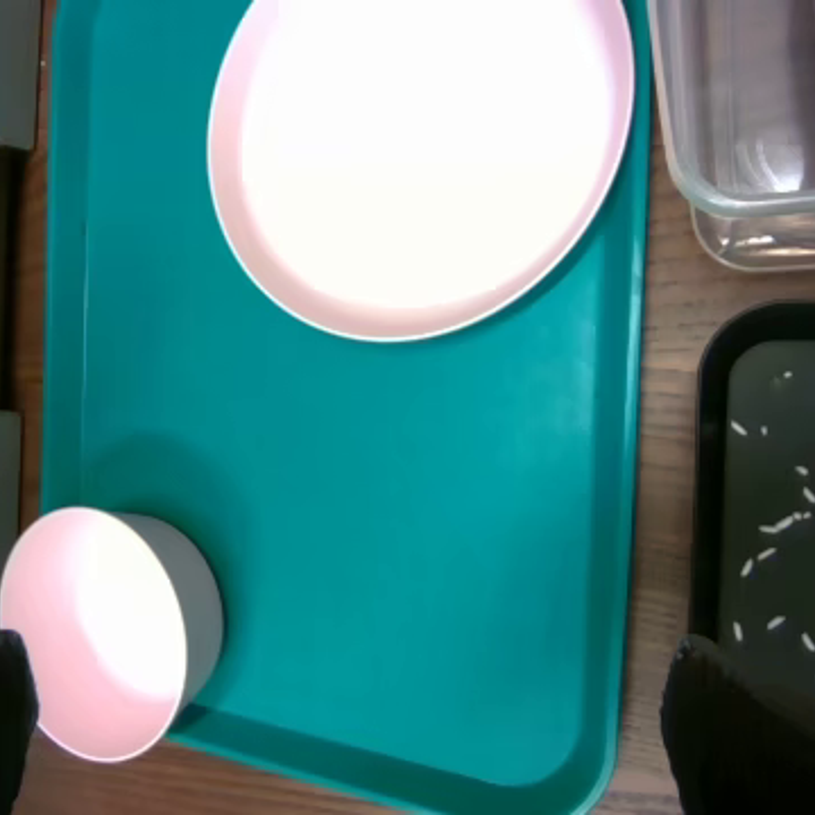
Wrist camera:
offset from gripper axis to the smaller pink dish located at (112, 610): 12.5 cm to the left / 19.0 cm down
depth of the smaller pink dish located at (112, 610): 38.9 cm
